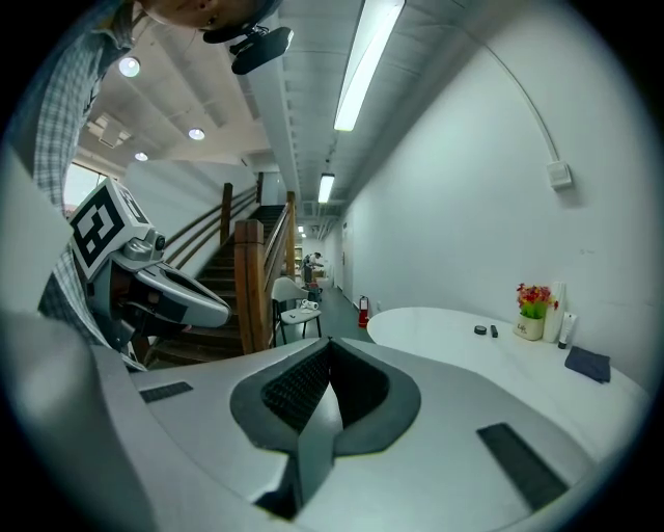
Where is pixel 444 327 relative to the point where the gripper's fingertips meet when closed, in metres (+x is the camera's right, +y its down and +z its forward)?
(0.467, 0.220, 0.428)

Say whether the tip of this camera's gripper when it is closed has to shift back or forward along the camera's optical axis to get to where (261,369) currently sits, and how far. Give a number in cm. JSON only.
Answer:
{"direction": "back", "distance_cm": 5.1}

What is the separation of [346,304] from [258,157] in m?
4.716

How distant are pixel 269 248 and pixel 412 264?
1.296 m

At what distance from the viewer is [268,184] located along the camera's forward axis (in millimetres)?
5004

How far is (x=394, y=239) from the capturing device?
1534 mm

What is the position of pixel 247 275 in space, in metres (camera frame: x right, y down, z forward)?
(-0.547, 0.092, 0.922)

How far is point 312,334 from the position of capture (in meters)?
2.027

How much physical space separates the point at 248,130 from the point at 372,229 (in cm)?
339.8

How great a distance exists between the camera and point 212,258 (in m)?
2.353

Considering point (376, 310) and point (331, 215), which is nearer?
point (376, 310)

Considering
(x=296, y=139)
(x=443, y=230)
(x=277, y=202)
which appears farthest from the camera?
(x=277, y=202)

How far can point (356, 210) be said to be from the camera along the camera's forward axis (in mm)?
2946

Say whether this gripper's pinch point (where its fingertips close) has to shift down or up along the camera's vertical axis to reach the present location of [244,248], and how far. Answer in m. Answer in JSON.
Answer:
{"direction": "up", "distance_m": 0.133}

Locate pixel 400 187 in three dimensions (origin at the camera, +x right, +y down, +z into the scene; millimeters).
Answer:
(653, -710, 1348)

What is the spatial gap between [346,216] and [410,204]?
8.697ft

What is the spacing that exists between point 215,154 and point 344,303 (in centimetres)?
510.5

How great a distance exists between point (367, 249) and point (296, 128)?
1.922m

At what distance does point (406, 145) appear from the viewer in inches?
45.54

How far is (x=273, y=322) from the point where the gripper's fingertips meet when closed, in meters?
1.696

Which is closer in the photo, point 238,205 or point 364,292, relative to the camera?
point 364,292

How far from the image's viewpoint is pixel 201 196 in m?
2.100

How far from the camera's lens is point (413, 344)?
456 mm

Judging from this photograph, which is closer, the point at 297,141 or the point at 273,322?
the point at 273,322

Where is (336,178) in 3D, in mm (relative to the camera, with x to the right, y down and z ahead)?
(74, -1668, 2908)

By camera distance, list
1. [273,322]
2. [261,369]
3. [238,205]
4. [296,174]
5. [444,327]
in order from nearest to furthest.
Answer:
[261,369], [444,327], [273,322], [296,174], [238,205]

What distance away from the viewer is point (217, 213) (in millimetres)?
2622
